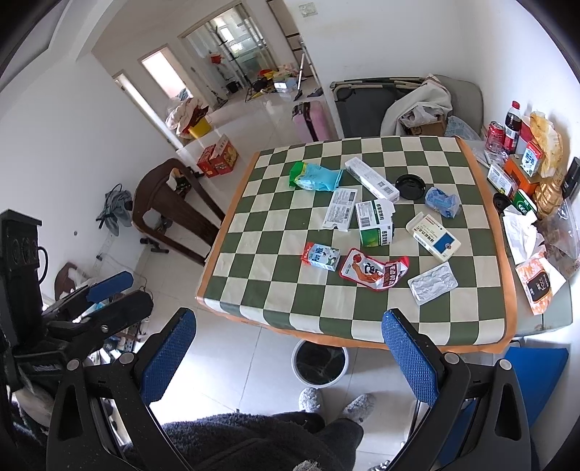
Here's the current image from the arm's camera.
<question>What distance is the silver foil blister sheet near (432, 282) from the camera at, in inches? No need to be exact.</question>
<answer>16</answer>
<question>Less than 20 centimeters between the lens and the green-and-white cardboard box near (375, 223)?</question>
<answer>No</answer>
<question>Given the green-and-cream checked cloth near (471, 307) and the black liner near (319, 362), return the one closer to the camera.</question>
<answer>green-and-cream checked cloth</answer>
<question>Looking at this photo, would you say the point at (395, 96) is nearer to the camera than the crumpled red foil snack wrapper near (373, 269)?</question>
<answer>No</answer>
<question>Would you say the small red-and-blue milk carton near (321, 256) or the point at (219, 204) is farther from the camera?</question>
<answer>point at (219, 204)</answer>
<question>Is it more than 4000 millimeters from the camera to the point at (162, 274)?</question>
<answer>No</answer>
